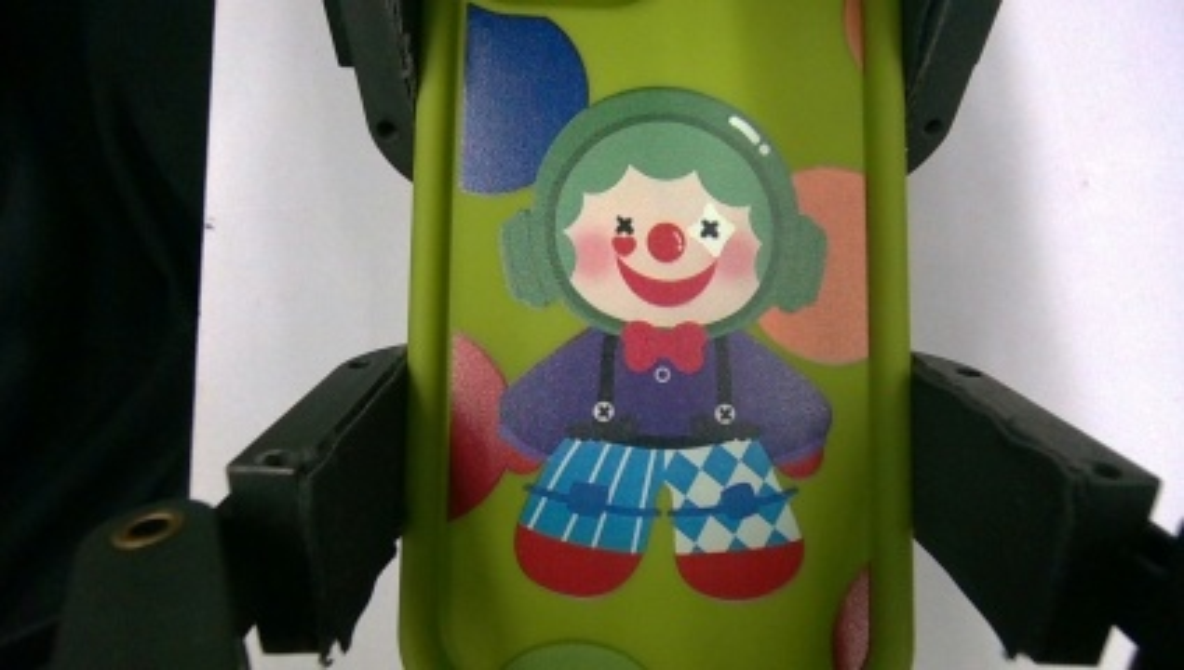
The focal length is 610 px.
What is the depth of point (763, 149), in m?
0.080
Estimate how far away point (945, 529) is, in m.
0.072
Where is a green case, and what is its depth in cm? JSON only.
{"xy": [660, 341], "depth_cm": 7.8}
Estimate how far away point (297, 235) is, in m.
0.169
